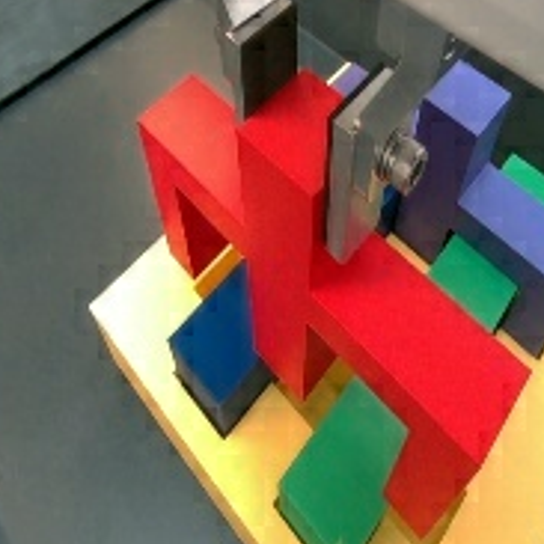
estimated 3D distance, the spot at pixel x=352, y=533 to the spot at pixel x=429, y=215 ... 5.4 inches
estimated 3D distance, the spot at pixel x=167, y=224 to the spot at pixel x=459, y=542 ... 6.8 inches
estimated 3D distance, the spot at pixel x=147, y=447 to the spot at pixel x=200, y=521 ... 1.9 inches
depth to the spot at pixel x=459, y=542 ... 7.9 inches
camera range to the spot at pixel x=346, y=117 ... 4.4 inches
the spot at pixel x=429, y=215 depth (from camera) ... 9.9 inches
